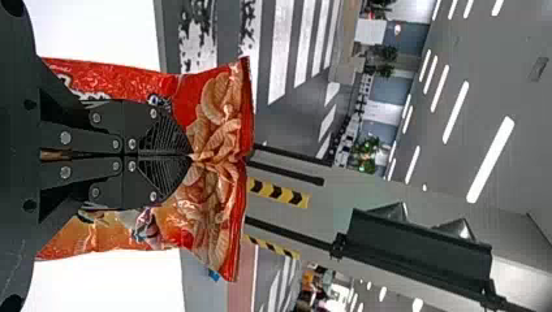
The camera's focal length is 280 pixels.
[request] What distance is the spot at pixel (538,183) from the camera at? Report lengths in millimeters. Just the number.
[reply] 2543
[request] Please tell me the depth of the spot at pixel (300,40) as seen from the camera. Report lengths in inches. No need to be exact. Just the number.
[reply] 147
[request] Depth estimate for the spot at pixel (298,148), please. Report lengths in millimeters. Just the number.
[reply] 5233
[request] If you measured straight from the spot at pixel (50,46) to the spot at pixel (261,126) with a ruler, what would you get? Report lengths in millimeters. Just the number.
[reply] 2822
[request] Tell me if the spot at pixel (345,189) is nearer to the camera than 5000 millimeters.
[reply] yes
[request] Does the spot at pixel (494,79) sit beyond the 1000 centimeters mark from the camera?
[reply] no
